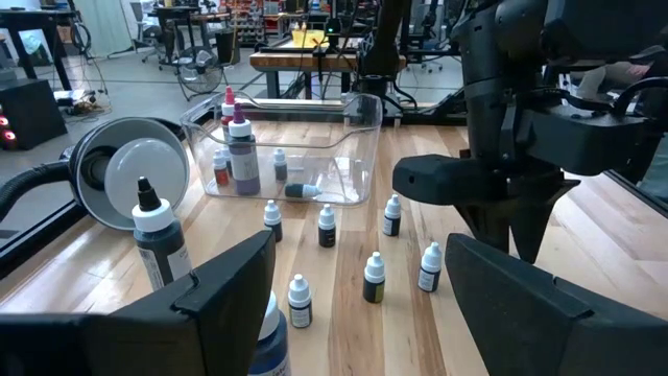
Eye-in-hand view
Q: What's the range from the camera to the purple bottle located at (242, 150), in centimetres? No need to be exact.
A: I'd estimate 43 cm.
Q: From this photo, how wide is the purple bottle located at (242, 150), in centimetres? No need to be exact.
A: 3 cm or so.
